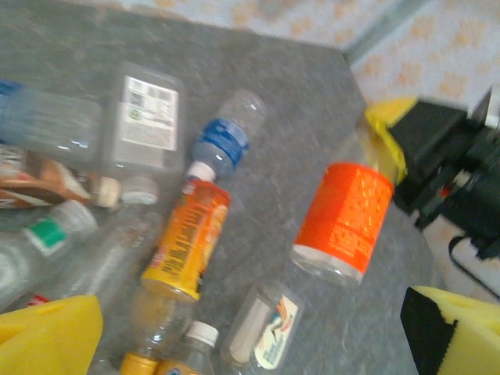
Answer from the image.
grip width for the white label near (x=150, y=105) ... 6.2 cm.
